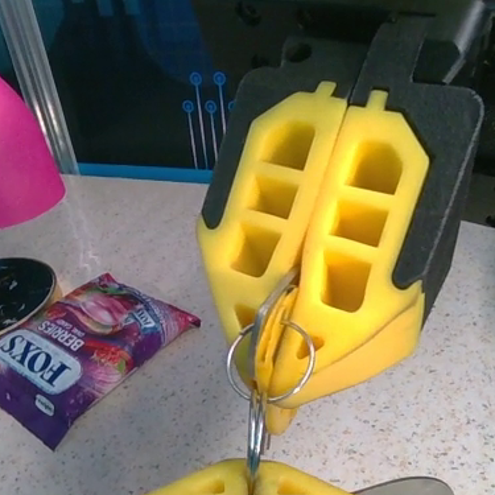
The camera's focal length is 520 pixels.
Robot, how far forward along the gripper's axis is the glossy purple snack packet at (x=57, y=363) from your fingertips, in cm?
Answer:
27.0 cm or so.
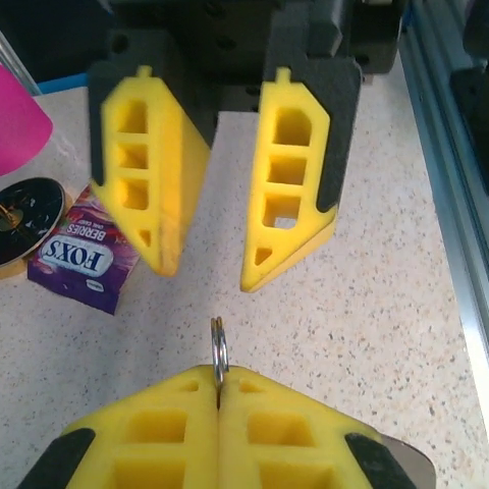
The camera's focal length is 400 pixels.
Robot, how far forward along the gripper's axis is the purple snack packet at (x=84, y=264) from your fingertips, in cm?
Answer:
29.0 cm or so.
